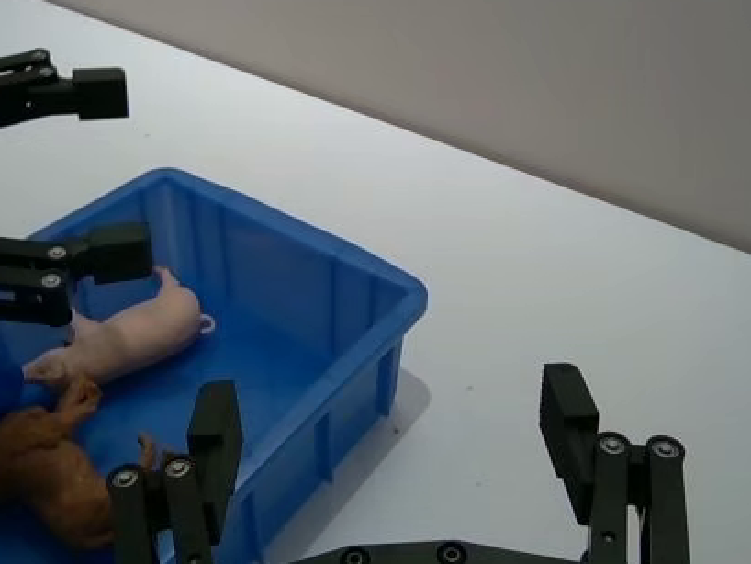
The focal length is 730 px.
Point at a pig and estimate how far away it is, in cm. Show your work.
Location: (158, 327)
Edges: (37, 383), (194, 294)
Size in the image = √((194 - 37)² + (383 - 294)²) = 180 px
Real size ≈ 8.5 cm
Distance from the camera = focal length × real size / size in the image = 730 × 8.5 / 180 = 34.5 cm
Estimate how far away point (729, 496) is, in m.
0.327
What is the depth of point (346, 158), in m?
0.559
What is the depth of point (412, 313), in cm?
31.7
